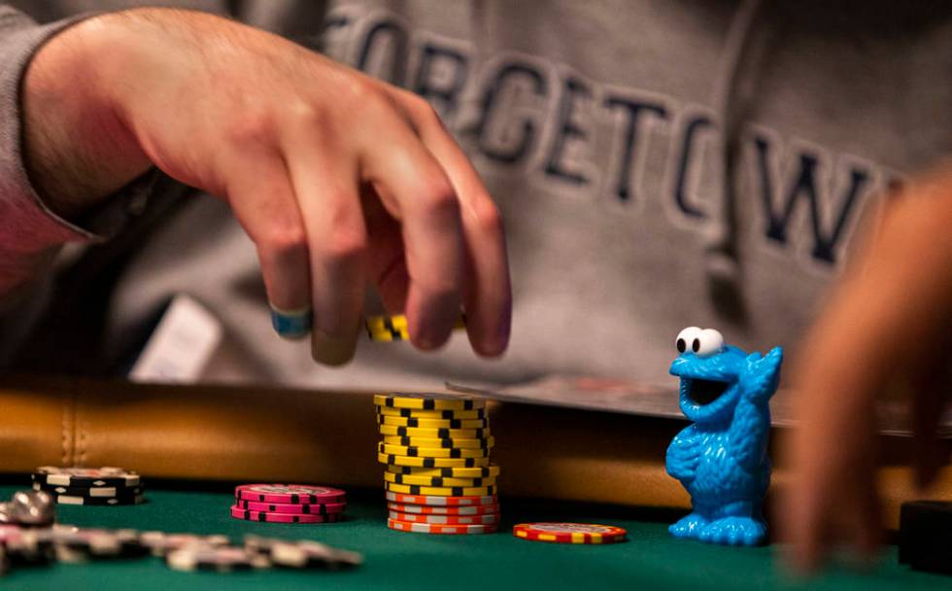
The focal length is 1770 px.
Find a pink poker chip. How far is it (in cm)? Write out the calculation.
Position in the image: (282, 516)
Edge pixels: (231, 513), (339, 519)
Size in the image = √((339 − 231)² + (519 − 513)²) = 108 px
Actual size ≈ 3.8 cm
Depth = focal length × actual size ÷ size in the image = 1770 × 3.8 ÷ 108 = 62.3 cm
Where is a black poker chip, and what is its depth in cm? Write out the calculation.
Position in the image: (85, 476)
Edge pixels: (31, 475), (139, 478)
Size in the image = √((139 − 31)² + (478 − 475)²) = 108 px
Actual size ≈ 4.0 cm
Depth = focal length × actual size ÷ size in the image = 1770 × 4.0 ÷ 108 = 65.6 cm
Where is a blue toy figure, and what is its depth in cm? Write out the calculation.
Position in the image: (723, 437)
Edge pixels: (719, 332), (725, 542)
Size in the image = √((725 − 719)² + (542 − 332)²) = 210 px
Actual size ≈ 7.3 cm
Depth = focal length × actual size ÷ size in the image = 1770 × 7.3 ÷ 210 = 61.5 cm
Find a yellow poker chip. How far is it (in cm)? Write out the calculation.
Position in the image: (446, 471)
Edge pixels: (387, 469), (498, 472)
Size in the image = √((498 − 387)² + (472 − 469)²) = 111 px
Actual size ≈ 4.0 cm
Depth = focal length × actual size ÷ size in the image = 1770 × 4.0 ÷ 111 = 63.8 cm
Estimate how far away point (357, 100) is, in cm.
61.5
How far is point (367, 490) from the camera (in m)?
0.69
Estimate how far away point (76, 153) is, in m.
0.72
